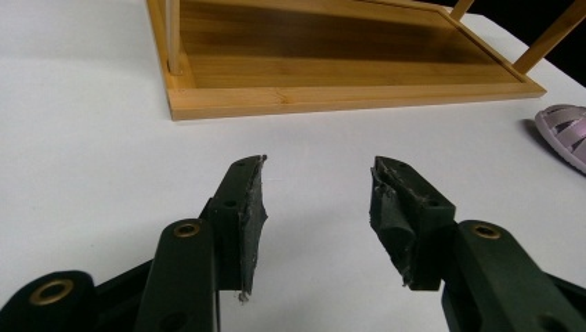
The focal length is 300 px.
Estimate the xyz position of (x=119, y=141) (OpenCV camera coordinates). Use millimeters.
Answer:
(-101, -14, 174)

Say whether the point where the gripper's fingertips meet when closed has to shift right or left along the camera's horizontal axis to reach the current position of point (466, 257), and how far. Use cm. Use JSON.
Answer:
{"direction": "right", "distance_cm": 2.8}

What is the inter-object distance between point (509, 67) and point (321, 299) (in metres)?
0.439

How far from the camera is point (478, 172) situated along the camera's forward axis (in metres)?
0.256

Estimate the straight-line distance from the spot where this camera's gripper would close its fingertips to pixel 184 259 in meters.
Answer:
0.062

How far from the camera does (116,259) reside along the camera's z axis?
0.135 meters

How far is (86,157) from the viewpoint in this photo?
16.2cm

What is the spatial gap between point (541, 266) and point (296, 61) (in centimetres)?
24.6

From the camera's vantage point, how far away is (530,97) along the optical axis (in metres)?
0.389

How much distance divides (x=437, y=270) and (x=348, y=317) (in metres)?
0.085

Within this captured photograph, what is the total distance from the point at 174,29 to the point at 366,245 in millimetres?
178

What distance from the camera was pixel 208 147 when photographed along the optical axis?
0.190 meters

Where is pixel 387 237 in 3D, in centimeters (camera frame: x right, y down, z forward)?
(2.7, 2.0, 8.6)

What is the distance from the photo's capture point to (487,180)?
25.2cm

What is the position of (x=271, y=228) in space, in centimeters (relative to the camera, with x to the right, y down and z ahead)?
(-1.2, 3.5, 16.7)

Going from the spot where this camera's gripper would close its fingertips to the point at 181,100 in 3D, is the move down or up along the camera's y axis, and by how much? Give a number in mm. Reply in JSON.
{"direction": "up", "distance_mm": 51}

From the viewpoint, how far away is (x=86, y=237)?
0.137 meters

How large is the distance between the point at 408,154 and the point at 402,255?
17.7cm

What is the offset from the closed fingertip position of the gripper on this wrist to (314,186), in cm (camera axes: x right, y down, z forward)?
(0.4, 0.5, 8.2)

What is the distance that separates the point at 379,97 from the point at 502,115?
0.564 feet

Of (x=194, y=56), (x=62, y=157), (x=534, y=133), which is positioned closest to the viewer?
(x=62, y=157)

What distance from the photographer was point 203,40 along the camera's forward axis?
0.827 ft

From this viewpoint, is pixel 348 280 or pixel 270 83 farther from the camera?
pixel 270 83

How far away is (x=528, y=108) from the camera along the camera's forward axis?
36.8 centimetres

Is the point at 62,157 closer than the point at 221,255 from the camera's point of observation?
No

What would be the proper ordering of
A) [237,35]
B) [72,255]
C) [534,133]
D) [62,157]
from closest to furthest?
[72,255]
[62,157]
[237,35]
[534,133]
